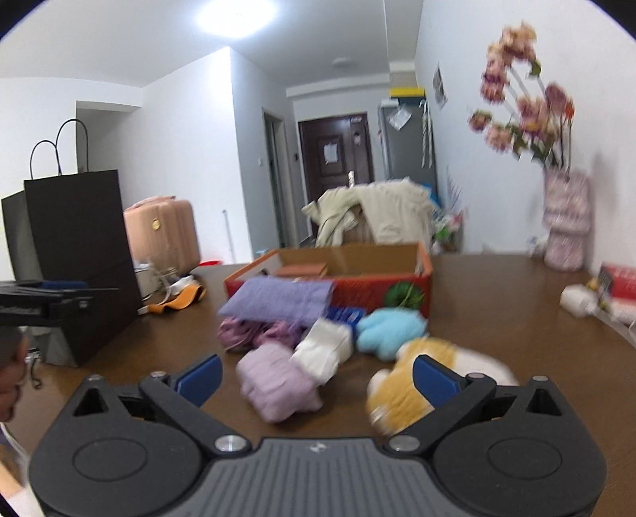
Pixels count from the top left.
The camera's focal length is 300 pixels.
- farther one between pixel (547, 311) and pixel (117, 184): pixel (117, 184)
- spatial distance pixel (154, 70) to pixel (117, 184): 327.0 cm
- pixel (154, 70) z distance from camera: 231.2 cm
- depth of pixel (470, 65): 107.1 cm
